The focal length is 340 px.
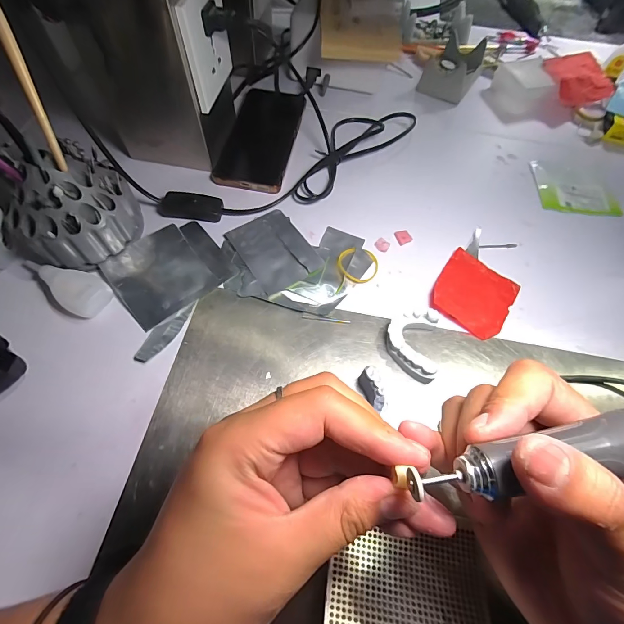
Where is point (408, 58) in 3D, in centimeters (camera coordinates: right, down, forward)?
(14.9, -39.2, 53.2)

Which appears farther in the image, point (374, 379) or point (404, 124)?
point (404, 124)

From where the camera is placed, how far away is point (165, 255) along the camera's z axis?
33.9 centimetres

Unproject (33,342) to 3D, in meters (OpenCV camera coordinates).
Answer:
(-0.235, 0.026, 0.291)

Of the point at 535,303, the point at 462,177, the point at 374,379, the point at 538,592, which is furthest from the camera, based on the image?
the point at 462,177

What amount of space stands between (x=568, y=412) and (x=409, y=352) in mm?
136

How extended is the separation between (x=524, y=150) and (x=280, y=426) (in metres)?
0.48

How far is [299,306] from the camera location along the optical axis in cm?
32.2

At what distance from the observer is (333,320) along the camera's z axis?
318 mm

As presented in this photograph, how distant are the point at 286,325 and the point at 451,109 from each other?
0.40 metres

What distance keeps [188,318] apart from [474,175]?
0.36 meters

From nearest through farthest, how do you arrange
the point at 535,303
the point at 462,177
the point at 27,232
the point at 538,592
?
the point at 538,592, the point at 27,232, the point at 535,303, the point at 462,177

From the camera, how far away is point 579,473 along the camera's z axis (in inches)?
4.55

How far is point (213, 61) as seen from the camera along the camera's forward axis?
337mm

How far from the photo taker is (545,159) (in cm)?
43.3

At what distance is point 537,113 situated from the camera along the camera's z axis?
469 millimetres

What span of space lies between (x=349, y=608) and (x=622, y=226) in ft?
1.49

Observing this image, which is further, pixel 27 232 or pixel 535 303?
pixel 535 303

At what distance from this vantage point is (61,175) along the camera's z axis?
28.6 cm

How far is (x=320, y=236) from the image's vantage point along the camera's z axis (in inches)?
14.31

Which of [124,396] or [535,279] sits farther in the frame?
[535,279]

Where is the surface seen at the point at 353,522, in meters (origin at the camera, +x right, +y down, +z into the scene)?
(0.017, 0.085, 0.140)
